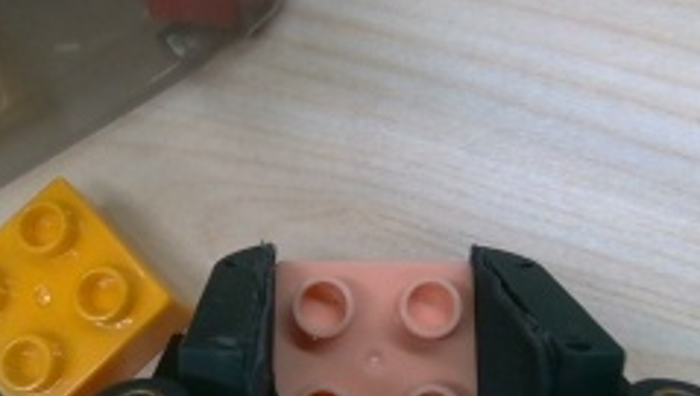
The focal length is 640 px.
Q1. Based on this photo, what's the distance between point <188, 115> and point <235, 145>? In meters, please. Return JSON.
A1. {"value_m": 0.012}

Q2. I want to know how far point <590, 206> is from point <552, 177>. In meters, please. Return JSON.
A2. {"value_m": 0.009}

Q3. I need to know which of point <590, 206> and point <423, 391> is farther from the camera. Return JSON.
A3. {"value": "point <590, 206>"}

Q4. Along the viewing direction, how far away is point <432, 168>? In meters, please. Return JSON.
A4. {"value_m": 0.132}

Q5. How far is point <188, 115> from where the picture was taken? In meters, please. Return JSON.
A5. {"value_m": 0.136}

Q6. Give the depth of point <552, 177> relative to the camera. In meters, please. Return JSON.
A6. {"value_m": 0.131}

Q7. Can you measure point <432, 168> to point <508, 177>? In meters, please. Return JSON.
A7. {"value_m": 0.015}

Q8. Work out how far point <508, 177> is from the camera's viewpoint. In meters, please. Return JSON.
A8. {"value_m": 0.131}

